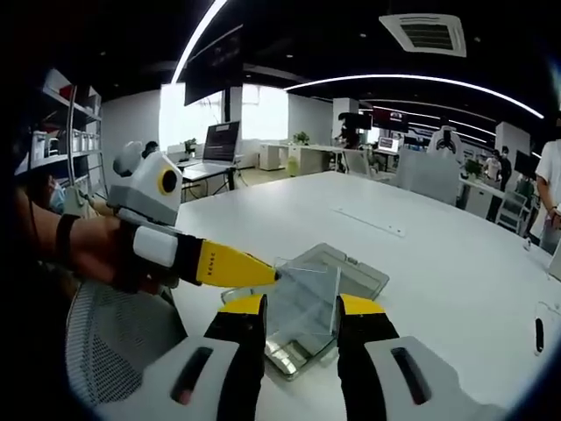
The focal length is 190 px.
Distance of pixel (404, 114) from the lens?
2.44 metres

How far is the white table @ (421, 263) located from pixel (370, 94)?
6.28 metres

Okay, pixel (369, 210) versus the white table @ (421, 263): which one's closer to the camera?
The white table @ (421, 263)

